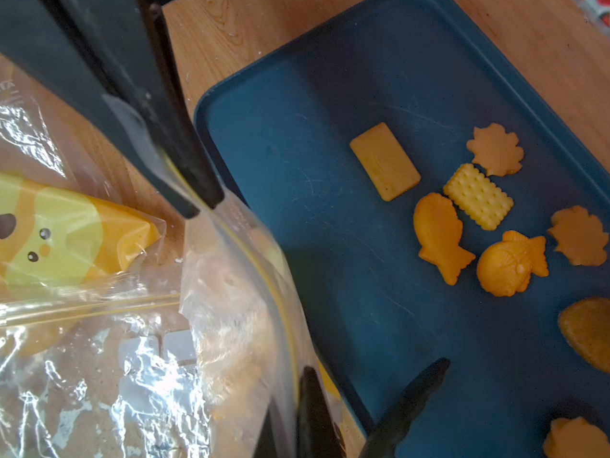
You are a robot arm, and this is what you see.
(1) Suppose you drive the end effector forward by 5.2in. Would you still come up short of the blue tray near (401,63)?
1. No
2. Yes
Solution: 2.
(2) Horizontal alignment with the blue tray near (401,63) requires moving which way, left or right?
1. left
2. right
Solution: 2.
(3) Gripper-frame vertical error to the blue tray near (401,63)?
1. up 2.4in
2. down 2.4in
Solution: 1.
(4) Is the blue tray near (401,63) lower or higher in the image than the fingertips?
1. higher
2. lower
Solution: 1.
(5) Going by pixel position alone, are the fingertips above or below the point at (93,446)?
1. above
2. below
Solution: 1.
